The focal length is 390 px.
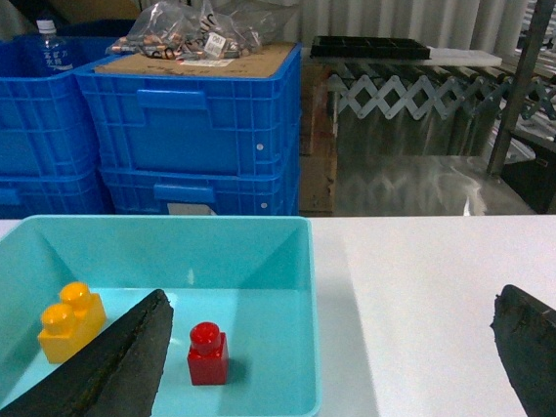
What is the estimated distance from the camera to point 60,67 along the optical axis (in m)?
0.896

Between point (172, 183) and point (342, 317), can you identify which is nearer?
point (342, 317)

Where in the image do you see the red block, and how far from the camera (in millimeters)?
[208, 354], 343 millimeters

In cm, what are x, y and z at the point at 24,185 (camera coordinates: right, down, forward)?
(-41.4, -3.8, 66.3)

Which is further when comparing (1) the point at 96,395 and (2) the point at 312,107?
(2) the point at 312,107

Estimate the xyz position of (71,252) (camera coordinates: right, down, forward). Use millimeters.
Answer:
(-235, 51, 458)

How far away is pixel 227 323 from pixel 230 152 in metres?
0.304

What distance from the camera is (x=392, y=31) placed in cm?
199.4

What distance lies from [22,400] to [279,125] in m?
0.609

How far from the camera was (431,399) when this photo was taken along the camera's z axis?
0.351 meters

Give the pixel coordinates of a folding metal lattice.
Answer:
(438,96)

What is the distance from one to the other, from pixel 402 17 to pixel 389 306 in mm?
1905

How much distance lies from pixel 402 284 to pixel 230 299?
0.215 metres

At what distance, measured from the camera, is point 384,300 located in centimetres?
46.4

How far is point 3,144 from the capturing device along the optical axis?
634 millimetres

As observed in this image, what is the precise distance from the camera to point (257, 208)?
2.228 feet

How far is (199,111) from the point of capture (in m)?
0.612

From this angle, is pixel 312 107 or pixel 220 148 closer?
pixel 220 148

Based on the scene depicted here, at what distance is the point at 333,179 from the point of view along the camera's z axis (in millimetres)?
1108
